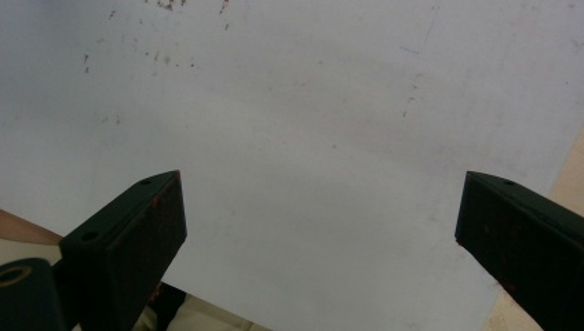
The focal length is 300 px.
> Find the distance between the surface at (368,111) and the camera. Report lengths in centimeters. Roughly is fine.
24
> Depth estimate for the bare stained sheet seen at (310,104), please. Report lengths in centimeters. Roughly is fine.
25
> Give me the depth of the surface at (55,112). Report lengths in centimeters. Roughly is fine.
28
